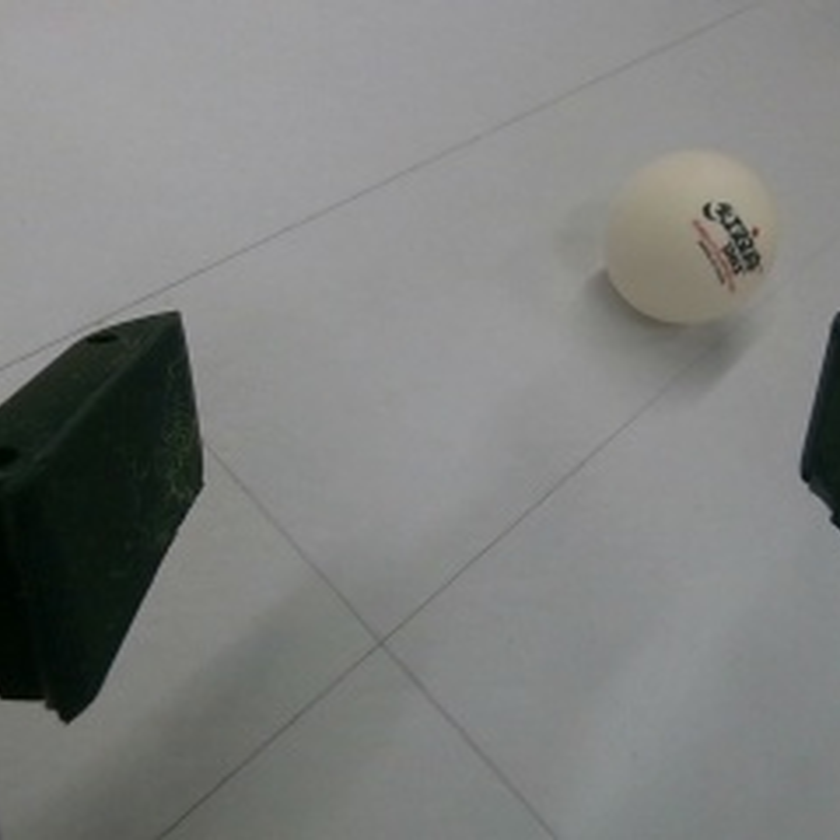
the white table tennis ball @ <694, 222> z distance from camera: 16.1 centimetres
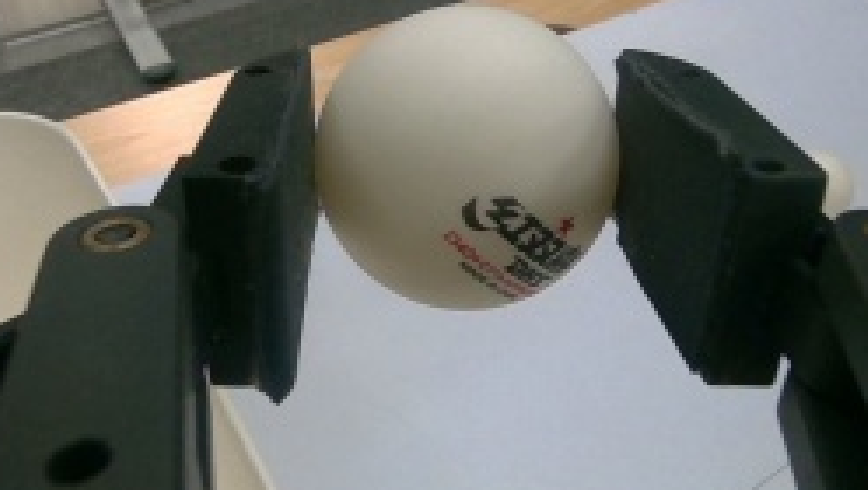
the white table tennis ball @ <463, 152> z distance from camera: 10.2 centimetres
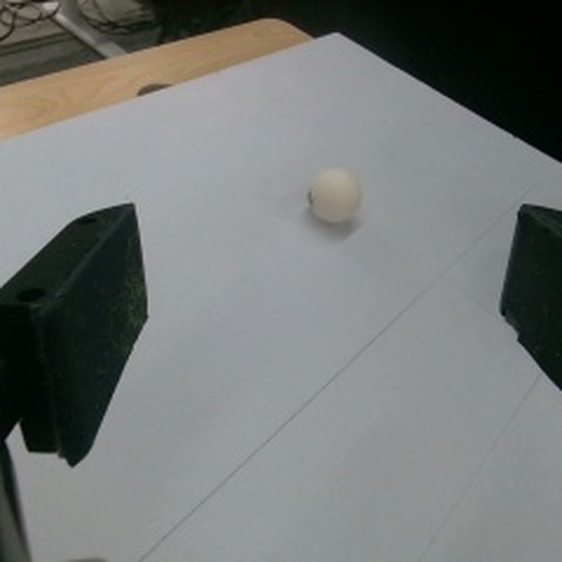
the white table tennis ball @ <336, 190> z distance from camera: 36.2 centimetres
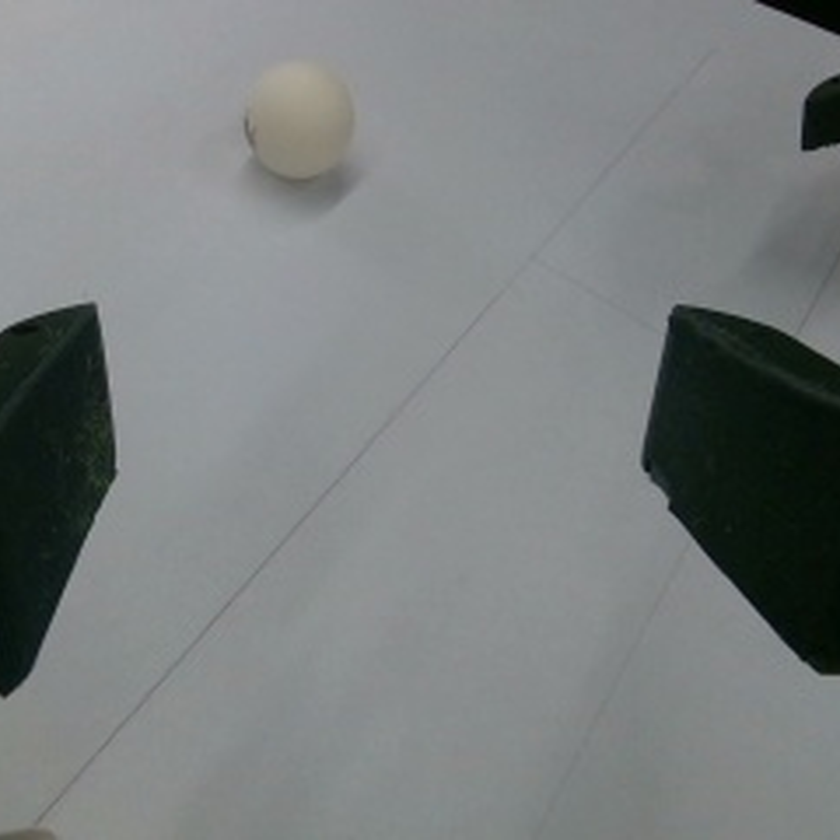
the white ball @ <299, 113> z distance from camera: 25.7 centimetres
